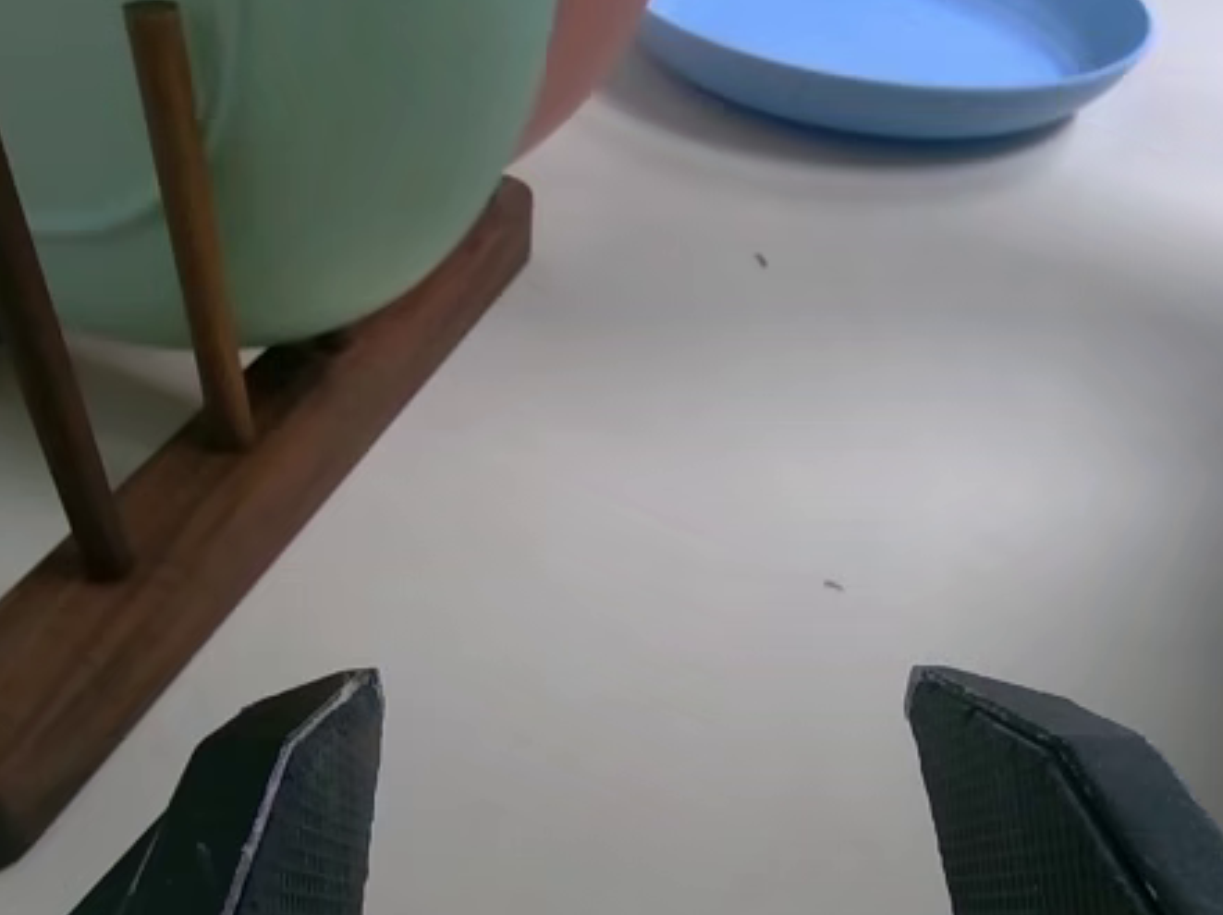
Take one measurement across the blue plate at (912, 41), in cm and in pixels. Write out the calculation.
True size ≈ 17.2 cm
Opposite edges: (644, 41), (1146, 41)
Size in the image = 1146 - 644 = 502 px
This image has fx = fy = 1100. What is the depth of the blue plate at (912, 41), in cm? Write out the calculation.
Depth = focal length * true size / size in the image = 1100 * 17.2 / 502 = 37.7 cm
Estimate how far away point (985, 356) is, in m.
0.273
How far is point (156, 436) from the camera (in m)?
0.235
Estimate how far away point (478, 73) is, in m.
0.164
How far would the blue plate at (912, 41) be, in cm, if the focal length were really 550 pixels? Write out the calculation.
Depth = focal length * true size / size in the image = 550 * 17.2 / 502 = 18.8 cm
